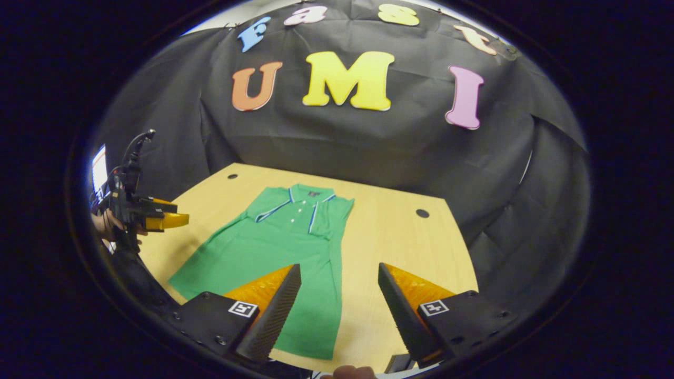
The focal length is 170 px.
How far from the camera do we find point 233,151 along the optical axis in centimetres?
79.7

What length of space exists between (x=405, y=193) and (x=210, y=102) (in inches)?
47.83

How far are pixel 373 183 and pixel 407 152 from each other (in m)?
0.22

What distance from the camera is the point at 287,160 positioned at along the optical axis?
766 mm

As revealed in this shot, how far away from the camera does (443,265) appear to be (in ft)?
1.14

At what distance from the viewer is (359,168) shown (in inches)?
27.91

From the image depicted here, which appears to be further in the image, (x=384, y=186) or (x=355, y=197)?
(x=384, y=186)

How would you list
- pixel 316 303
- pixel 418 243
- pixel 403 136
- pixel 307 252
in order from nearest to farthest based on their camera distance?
pixel 316 303 < pixel 307 252 < pixel 418 243 < pixel 403 136

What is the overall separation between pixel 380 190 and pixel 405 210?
165 millimetres

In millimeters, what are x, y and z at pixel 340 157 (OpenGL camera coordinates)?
(14, 173, -701)

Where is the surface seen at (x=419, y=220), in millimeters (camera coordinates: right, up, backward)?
(279, -105, -525)

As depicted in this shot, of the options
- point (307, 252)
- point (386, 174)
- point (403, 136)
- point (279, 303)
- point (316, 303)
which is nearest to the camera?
point (279, 303)

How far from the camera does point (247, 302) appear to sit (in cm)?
7.1

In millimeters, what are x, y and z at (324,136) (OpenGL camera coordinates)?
(-54, 269, -665)

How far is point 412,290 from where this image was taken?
0.289 ft

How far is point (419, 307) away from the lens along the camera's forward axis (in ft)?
0.21

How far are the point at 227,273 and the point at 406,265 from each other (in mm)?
424

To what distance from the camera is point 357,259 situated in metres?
0.38

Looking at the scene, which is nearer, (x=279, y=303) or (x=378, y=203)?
(x=279, y=303)

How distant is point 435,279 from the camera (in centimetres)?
30.8

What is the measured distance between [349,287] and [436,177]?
1.949ft

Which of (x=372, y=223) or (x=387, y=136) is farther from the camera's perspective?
(x=387, y=136)

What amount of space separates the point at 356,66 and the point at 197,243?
87.2cm
